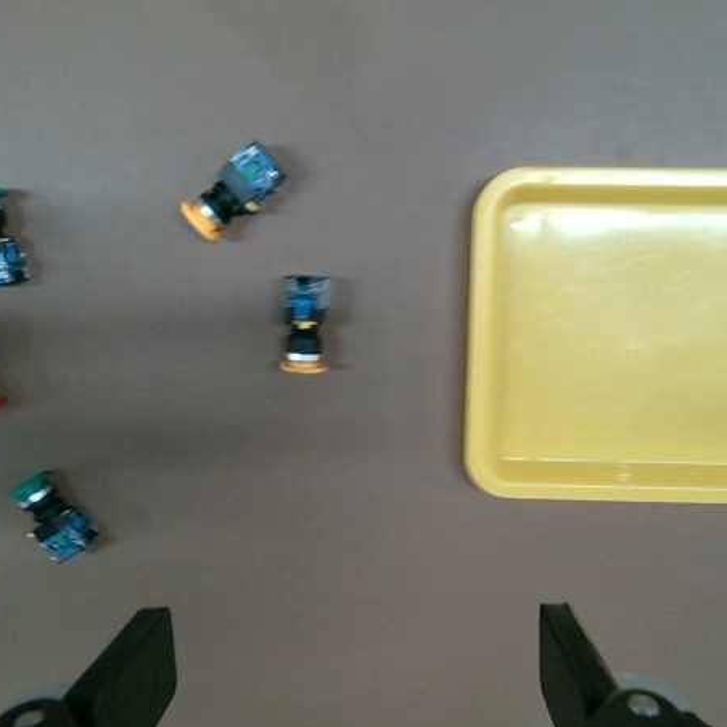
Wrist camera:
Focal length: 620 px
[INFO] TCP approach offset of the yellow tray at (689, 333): 35.4 centimeters.
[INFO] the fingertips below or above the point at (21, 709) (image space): Above.
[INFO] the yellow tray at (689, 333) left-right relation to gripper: Right.
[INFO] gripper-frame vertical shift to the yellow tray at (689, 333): Up by 6.4 centimeters.
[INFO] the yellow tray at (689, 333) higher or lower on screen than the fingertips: Higher.
